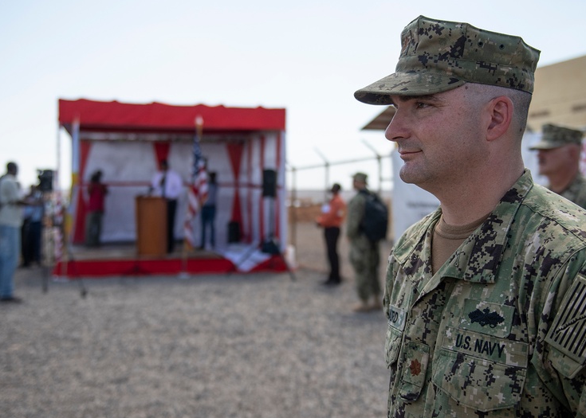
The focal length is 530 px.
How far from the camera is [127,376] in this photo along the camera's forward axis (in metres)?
5.05

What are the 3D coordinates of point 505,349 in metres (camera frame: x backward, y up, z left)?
(-1.16, -0.31, -0.48)

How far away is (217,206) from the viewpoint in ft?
48.8

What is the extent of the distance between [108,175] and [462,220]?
47.7 ft

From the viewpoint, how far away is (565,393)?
43.3 inches

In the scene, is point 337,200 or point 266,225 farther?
point 266,225

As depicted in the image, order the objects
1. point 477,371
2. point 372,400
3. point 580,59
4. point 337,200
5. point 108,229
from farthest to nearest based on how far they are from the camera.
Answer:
point 108,229 > point 580,59 > point 337,200 > point 372,400 > point 477,371

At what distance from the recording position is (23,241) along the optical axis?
475 inches

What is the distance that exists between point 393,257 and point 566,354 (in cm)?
76

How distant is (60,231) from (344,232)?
15.2m

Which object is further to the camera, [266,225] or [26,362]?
[266,225]

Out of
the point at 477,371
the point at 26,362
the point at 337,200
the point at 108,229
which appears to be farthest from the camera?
the point at 108,229

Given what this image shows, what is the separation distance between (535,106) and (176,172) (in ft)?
31.6

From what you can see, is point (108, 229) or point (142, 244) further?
point (108, 229)

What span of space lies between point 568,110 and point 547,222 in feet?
38.4

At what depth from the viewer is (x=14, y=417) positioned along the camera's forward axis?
417cm

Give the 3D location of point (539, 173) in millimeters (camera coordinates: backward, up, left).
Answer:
(-3831, 261, -1835)

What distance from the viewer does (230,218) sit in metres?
15.1

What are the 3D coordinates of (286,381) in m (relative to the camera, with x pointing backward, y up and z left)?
(-4.86, -1.58, 0.05)

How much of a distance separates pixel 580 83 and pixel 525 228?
38.7ft

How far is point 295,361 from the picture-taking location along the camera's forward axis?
17.9 feet

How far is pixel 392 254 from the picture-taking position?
5.90 feet

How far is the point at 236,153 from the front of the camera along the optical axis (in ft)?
48.9
